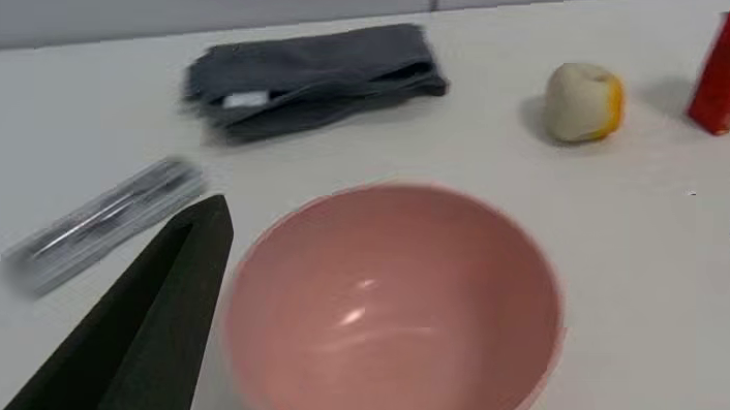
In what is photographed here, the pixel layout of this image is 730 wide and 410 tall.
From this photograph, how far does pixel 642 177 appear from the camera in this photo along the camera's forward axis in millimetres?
441

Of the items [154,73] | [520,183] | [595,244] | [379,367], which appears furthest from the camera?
[154,73]

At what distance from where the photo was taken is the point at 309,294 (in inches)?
13.12

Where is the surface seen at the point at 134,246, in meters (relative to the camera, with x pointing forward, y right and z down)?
(0.426, -0.139, 0.026)

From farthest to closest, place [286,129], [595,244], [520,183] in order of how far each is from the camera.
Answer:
[286,129] → [520,183] → [595,244]

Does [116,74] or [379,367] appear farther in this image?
[116,74]

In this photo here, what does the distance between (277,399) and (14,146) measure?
32.8 cm

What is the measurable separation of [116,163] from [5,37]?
0.670 ft

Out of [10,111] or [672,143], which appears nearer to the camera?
[672,143]

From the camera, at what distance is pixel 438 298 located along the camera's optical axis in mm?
350

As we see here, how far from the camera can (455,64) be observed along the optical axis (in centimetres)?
55.6

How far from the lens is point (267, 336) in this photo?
0.314m

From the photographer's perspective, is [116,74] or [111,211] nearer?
[111,211]

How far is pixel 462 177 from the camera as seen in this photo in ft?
1.491

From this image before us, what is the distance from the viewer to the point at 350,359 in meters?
0.336

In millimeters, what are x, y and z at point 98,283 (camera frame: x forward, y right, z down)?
(411, -155, 47)

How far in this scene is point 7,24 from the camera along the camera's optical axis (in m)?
0.600

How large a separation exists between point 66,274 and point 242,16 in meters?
0.298

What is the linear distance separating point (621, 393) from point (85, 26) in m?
0.526

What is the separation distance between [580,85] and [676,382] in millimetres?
210

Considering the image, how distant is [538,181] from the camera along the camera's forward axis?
445 mm

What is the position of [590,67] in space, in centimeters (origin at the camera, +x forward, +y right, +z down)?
(45.7, 15.9, -9.6)

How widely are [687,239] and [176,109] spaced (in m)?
0.380
